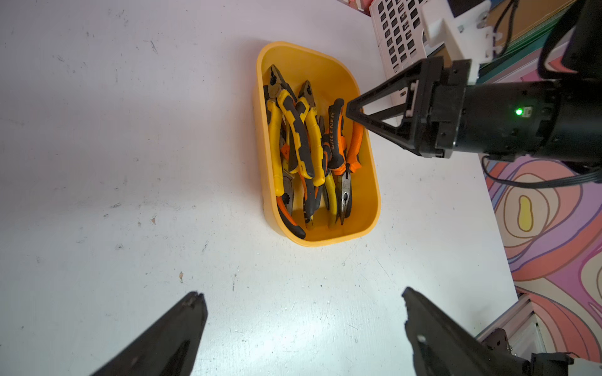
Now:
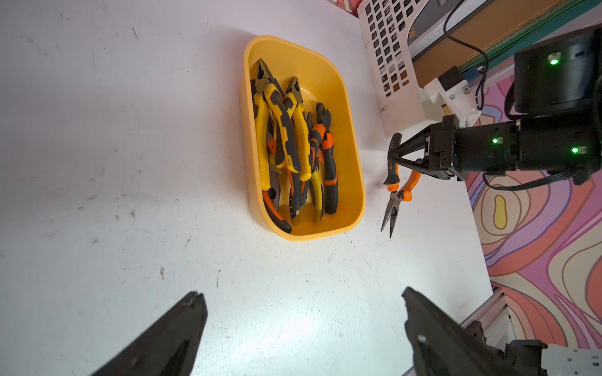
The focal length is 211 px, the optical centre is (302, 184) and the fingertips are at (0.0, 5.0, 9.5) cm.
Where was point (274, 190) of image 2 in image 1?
[288, 195]
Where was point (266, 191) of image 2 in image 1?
[280, 197]
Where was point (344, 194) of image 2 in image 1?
[358, 198]
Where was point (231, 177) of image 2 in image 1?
[245, 182]
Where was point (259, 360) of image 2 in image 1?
[274, 364]
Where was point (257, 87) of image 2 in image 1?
[270, 93]
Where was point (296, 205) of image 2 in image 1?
[309, 210]
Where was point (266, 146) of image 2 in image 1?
[280, 152]
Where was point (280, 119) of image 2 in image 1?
[293, 124]
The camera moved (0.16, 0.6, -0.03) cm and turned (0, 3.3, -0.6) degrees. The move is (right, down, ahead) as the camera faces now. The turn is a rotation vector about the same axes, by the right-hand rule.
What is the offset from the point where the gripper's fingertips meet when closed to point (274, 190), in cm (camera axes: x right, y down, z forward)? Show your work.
In image 1: (288, 195)
Lens distortion: small
With the camera's turn undone = (288, 195) rotated by (0, -3.3, 0.6) degrees = (276, 195)
Parallax in y = 195 - 190 = 5 px, too small to triangulate
Depth: about 27.8 cm
Right of the camera = (x - centre x) * depth / focal length = (274 - 302) * 27.8 / 211 = -3.7 cm
Down from the camera = (y - centre y) * depth / focal length = (190 - 184) * 27.8 / 211 = 0.8 cm
Offset = (right, down, depth) - fingertips = (-3.7, 0.8, 27.8) - (0.0, 5.0, 9.5) = (-3.7, -4.2, 18.3) cm
Would closing now pinch that exact spot? no
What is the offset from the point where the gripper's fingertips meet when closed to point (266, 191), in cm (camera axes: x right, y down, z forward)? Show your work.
In image 1: (280, 197)
Lens distortion: small
With the camera's turn undone = (280, 197) rotated by (0, -3.3, 0.6) degrees = (267, 197)
Parallax in y = 197 - 191 = 6 px, too small to triangulate
Depth: about 25.7 cm
Right of the camera = (x - centre x) * depth / focal length = (266 - 302) * 25.7 / 211 = -4.4 cm
Down from the camera = (y - centre y) * depth / focal length = (191 - 184) * 25.7 / 211 = 0.9 cm
Offset = (right, down, depth) - fingertips = (-4.4, 0.9, 25.7) - (0.0, 5.0, 9.5) = (-4.4, -4.1, 16.2) cm
Would closing now pinch that exact spot? no
